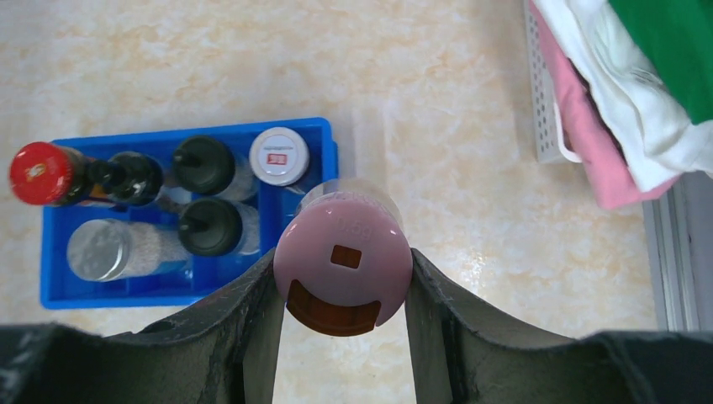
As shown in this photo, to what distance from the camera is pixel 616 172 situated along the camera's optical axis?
354 mm

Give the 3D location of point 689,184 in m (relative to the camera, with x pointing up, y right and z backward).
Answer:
(0.024, 0.400, -0.433)

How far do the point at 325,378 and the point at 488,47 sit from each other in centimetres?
47.4

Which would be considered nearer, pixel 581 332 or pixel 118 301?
pixel 118 301

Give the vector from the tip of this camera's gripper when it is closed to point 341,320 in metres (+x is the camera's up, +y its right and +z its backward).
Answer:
(-0.017, -0.001, 0.030)

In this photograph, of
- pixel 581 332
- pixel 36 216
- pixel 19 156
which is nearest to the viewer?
pixel 19 156

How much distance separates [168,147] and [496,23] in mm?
444

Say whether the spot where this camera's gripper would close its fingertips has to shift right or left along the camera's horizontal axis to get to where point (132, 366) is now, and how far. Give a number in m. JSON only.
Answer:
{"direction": "left", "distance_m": 0.024}

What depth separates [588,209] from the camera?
17.40 inches

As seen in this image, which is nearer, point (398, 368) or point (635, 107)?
point (635, 107)

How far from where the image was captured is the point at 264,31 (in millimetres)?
508

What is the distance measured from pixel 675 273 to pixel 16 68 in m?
0.941

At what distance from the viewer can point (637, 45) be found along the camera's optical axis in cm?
33.6

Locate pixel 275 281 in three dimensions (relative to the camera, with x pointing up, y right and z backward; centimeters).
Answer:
(-2.5, -2.7, -12.0)

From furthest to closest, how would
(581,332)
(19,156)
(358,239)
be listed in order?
(581,332) → (19,156) → (358,239)

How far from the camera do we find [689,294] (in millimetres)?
420

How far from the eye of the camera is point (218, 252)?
36.7 cm

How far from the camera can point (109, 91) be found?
524mm

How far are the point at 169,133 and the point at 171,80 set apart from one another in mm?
147

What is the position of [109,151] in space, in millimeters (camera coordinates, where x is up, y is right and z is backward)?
(63, -297, -433)

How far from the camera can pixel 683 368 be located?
0.032 meters

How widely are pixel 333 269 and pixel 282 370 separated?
0.403 meters

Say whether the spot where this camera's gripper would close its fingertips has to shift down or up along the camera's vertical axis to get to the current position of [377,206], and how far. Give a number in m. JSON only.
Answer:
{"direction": "up", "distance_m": 0.020}

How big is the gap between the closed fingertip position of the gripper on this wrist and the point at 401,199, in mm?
325

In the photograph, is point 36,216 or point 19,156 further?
point 36,216

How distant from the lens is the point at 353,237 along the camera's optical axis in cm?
11.7

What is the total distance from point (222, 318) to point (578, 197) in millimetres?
476
